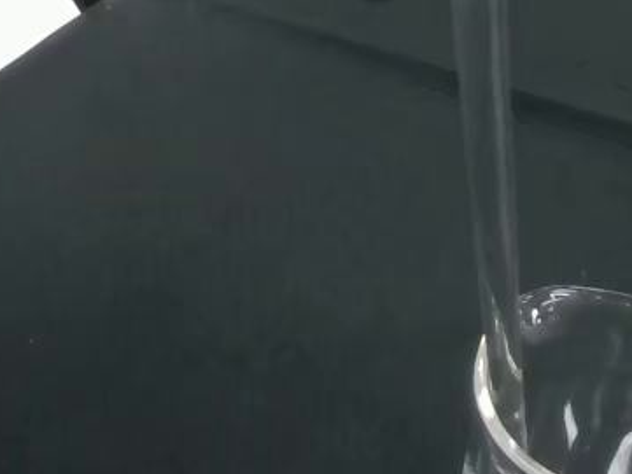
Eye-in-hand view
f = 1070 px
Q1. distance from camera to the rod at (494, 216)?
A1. 0.44 meters.

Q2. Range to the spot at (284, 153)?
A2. 0.48 meters.

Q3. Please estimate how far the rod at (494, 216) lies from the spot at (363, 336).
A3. 0.08 meters.

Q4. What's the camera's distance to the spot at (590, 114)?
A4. 0.51 meters.

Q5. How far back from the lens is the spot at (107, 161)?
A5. 0.48 meters.

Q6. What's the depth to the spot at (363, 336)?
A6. 0.40 meters.

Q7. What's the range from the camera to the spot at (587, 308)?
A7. 0.29 meters.

